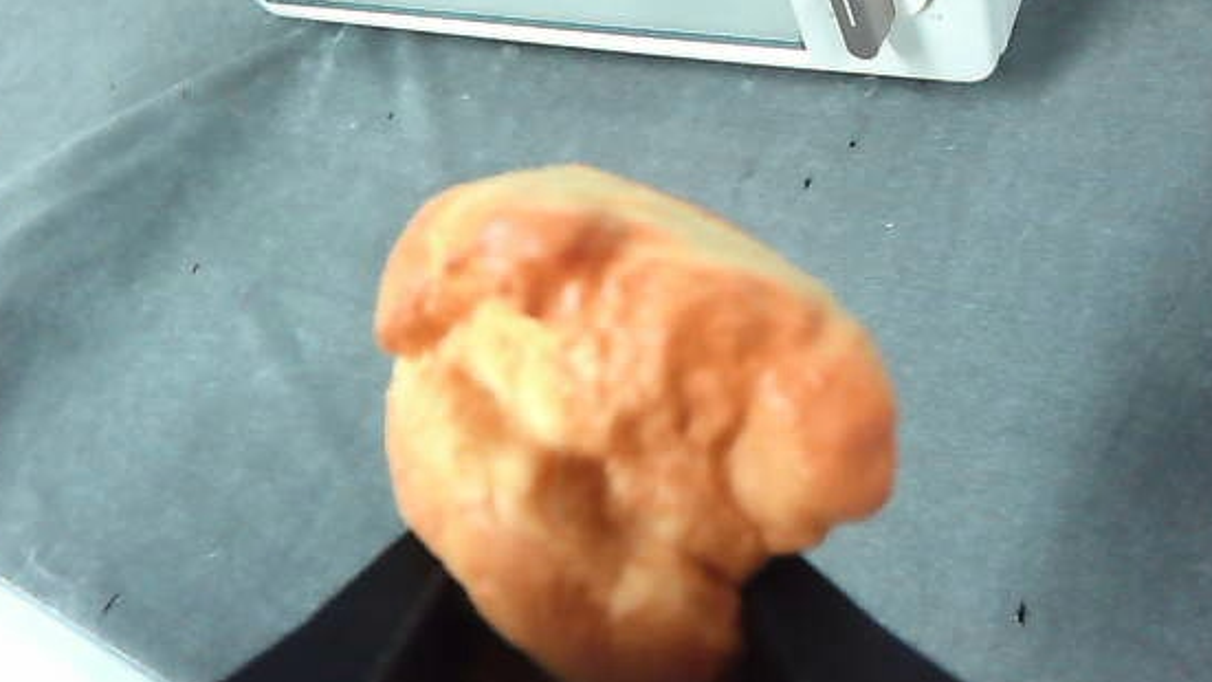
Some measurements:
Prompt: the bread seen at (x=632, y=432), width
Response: roughly 4.7 centimetres

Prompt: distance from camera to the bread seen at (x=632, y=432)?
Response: roughly 8.6 centimetres

